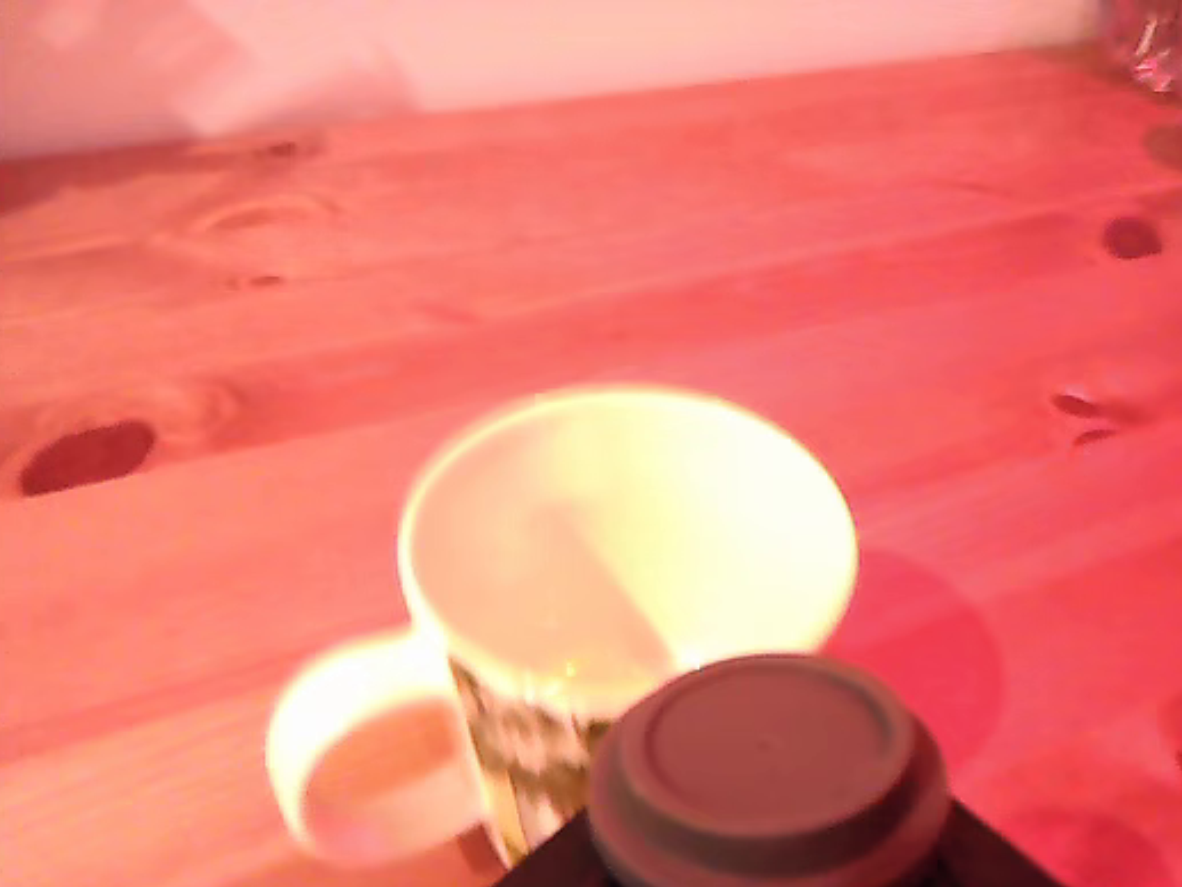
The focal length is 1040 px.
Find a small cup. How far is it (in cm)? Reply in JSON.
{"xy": [613, 538], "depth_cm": 23.3}
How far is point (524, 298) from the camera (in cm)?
38.7
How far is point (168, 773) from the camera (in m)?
0.234
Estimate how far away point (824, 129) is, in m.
0.518
